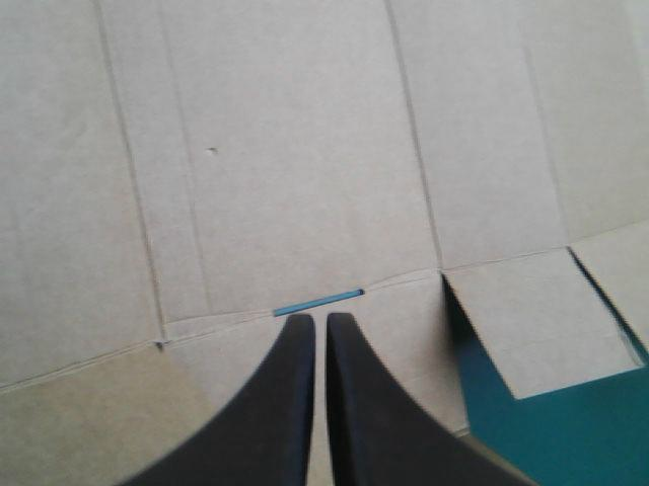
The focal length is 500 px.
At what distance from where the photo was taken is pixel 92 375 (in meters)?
0.233

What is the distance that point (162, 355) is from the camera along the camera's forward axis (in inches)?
9.82

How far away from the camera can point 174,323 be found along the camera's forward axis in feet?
0.831

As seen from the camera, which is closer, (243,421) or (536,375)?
(243,421)

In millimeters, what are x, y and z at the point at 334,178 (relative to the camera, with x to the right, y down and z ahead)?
(8, -24, 302)

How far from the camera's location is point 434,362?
32.0cm

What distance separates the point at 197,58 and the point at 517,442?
31.6cm

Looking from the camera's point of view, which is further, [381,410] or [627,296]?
[627,296]

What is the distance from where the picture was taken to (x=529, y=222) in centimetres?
37.1

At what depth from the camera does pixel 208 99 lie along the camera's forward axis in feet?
0.899

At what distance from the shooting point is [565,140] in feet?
1.304

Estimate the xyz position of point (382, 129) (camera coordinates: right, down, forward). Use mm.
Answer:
(40, -57, 322)

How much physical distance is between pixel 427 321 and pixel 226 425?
26.4 centimetres

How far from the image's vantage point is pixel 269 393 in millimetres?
81

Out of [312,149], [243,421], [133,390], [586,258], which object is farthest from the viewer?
[586,258]

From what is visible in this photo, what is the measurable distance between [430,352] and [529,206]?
0.138m

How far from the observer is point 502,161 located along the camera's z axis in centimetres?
36.6

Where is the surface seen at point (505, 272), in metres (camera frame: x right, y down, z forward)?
(0.129, 0.038, 0.353)

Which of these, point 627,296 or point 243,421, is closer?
point 243,421

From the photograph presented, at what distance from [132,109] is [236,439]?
0.730 feet

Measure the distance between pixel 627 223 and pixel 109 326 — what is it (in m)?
0.399

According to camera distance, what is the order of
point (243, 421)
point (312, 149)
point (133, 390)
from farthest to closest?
1. point (312, 149)
2. point (133, 390)
3. point (243, 421)

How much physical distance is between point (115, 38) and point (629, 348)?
1.117 ft
